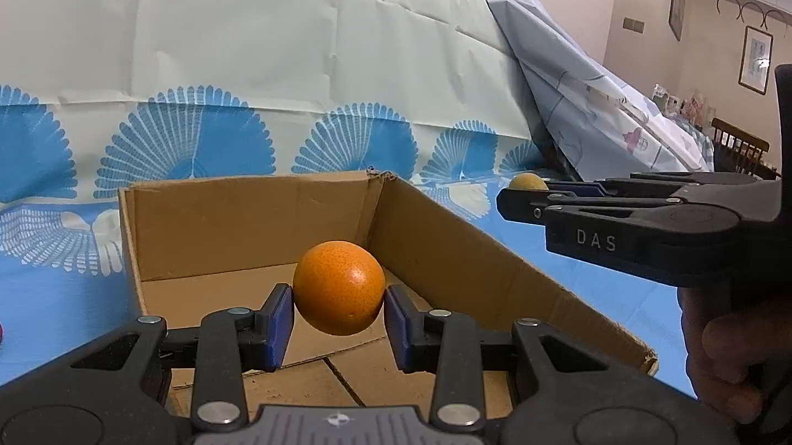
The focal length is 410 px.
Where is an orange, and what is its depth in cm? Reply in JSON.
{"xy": [339, 283], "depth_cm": 14.5}
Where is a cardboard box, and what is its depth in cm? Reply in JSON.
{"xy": [207, 246], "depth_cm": 38.1}
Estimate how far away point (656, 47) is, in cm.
228.6
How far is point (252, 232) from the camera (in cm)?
40.1
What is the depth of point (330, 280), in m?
0.146
